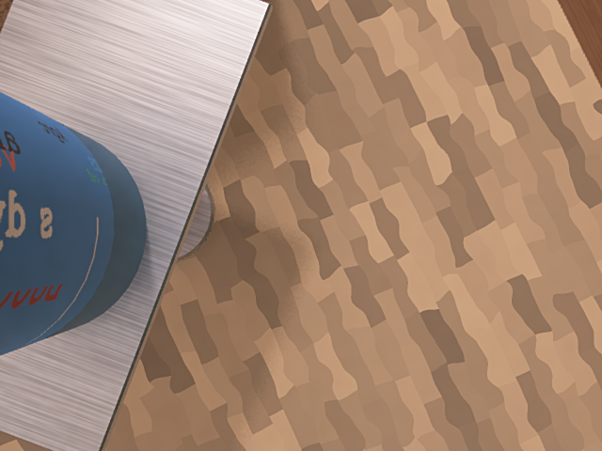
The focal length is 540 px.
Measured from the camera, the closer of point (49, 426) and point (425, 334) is point (49, 426).
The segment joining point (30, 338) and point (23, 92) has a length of 12 cm.
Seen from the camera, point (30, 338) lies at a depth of 17 cm.
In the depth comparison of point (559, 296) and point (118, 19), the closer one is point (118, 19).
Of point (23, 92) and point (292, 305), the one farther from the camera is point (292, 305).
